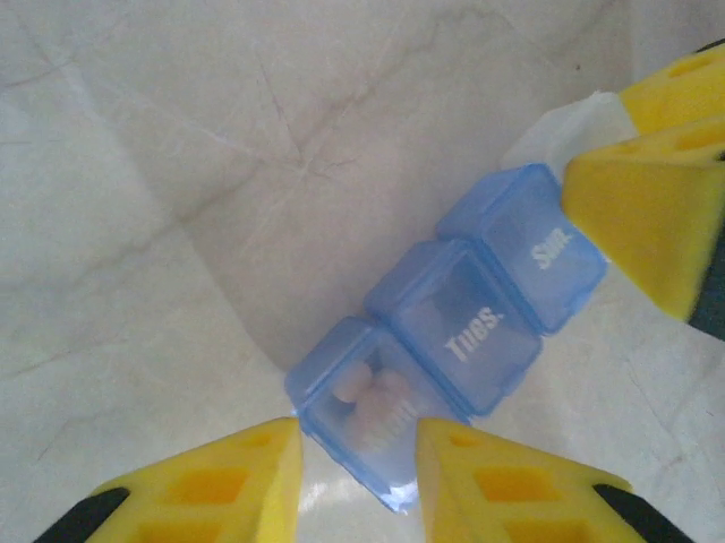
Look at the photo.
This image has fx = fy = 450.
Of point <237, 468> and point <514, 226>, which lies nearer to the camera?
point <237, 468>
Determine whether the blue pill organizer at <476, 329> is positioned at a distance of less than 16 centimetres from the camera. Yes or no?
yes
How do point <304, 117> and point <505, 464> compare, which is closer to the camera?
point <505, 464>
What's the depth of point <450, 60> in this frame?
12.1 centimetres
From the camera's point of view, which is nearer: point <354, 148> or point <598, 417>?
point <354, 148>
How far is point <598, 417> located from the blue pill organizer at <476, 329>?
8.8 centimetres
